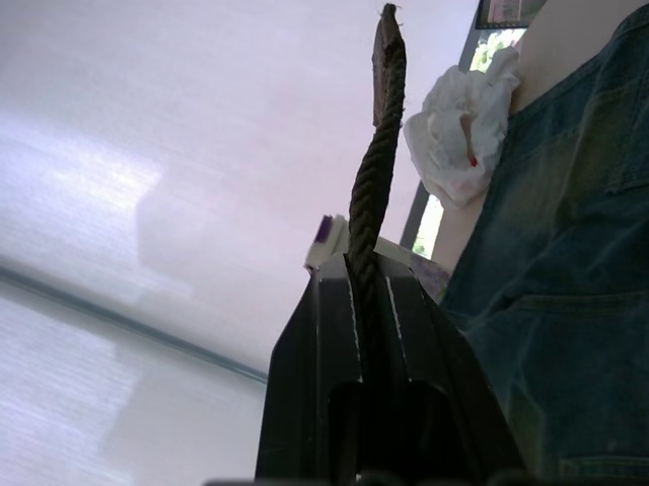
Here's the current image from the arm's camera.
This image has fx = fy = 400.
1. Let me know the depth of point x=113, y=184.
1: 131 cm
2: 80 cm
2
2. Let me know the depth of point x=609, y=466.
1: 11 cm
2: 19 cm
2
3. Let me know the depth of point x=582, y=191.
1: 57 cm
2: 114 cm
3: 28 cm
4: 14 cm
3
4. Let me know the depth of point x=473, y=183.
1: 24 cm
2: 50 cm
2
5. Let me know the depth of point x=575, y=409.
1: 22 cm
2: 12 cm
1
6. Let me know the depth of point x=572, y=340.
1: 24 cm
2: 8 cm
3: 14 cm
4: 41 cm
1
